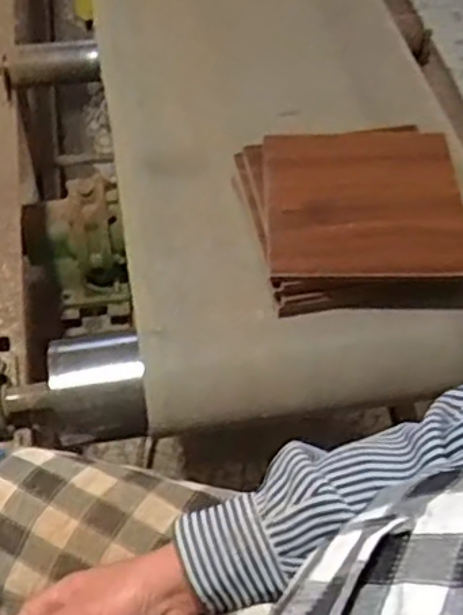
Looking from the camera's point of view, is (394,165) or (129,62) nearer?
(394,165)

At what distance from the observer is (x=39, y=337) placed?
1.361m

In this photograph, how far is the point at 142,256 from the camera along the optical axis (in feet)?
2.528

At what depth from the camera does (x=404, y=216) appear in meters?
0.770

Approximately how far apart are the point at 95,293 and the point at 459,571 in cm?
114.2

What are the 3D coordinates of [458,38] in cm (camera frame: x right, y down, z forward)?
(74.9, -89.3, 269.1)

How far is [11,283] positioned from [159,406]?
0.276 metres

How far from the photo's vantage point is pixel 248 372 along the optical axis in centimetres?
73.6

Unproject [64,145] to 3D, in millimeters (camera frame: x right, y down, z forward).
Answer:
(-487, -470, 2223)

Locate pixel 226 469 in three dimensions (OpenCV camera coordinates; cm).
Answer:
(-1.0, 31.4, 146.5)

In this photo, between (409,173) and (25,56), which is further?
(25,56)

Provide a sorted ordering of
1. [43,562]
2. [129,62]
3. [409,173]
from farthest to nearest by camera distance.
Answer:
[129,62], [409,173], [43,562]

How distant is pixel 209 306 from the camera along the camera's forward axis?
0.759 meters

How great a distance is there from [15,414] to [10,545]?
21.3cm

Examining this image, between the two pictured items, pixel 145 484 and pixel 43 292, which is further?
pixel 43 292

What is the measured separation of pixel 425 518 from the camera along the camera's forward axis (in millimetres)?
316

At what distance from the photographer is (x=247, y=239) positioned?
82.6cm

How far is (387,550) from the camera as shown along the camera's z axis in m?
0.318

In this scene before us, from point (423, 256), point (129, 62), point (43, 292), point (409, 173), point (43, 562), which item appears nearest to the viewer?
point (43, 562)

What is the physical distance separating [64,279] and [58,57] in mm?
399

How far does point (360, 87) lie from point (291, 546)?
62.7 cm

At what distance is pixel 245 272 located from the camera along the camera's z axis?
0.801m

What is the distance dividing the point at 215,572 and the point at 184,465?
965 millimetres
